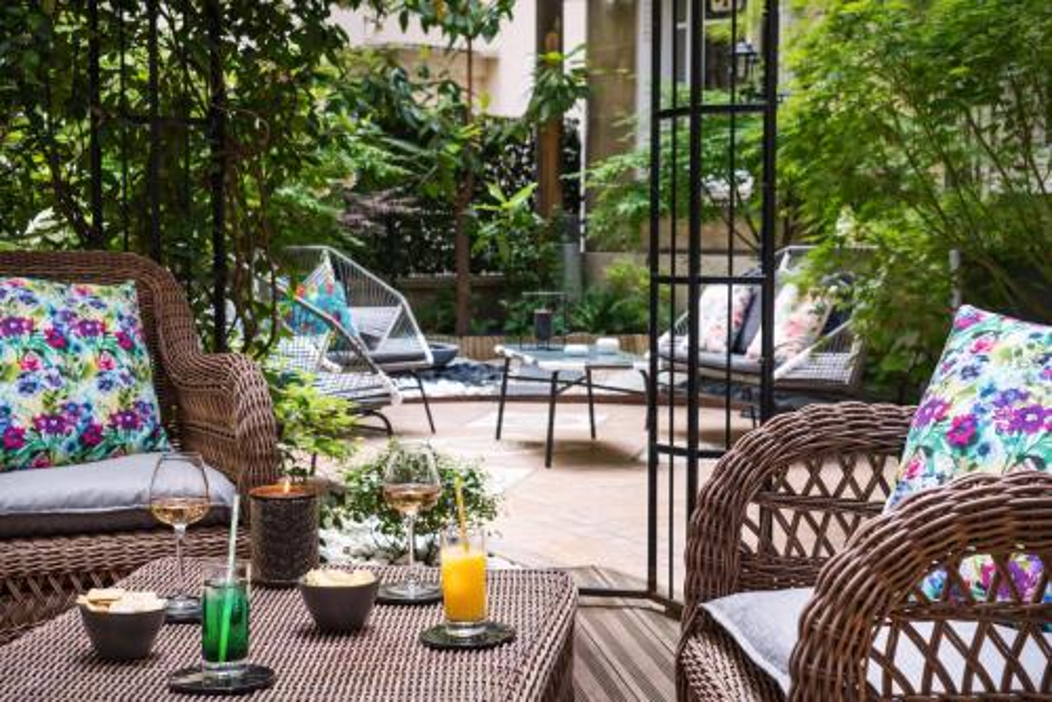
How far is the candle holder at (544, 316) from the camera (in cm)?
684.6
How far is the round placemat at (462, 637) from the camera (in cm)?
184.9
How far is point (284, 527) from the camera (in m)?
2.111
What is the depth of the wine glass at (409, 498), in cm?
207.0
